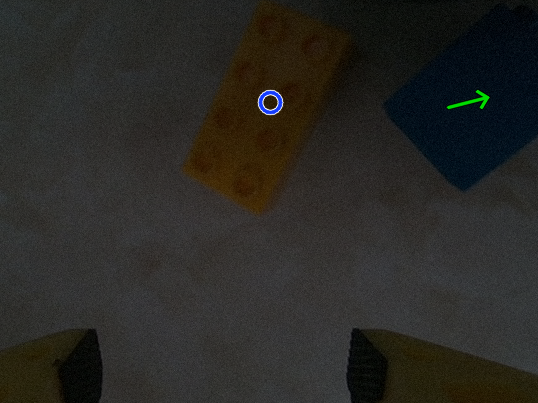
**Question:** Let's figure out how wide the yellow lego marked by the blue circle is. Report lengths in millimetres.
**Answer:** 33 millimeters, roughly.

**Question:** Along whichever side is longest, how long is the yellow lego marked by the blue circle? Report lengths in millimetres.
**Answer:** It's 63 millimeters long.

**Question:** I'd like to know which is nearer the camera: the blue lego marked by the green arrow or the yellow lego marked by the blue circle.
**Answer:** Looks like the blue lego.

